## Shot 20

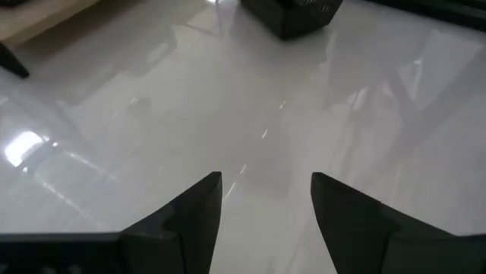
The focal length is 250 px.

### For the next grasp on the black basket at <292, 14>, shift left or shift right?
Right.

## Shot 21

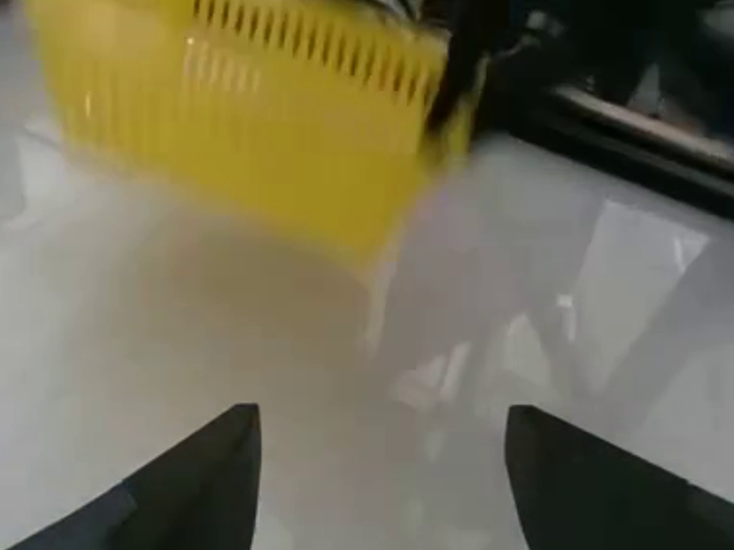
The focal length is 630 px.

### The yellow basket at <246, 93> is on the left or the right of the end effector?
Left.

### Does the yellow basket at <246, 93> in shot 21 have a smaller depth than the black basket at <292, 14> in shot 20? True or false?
True.

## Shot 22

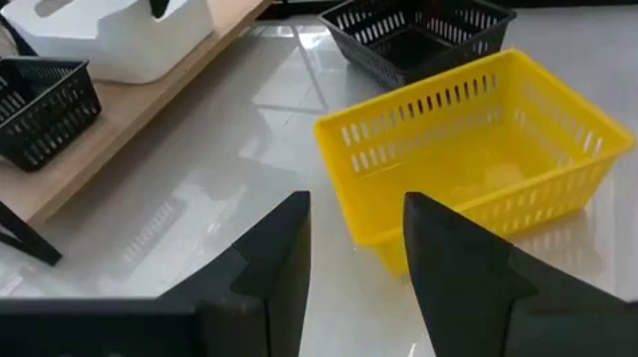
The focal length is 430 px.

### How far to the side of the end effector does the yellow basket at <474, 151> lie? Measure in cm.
Right by 10.8 centimetres.

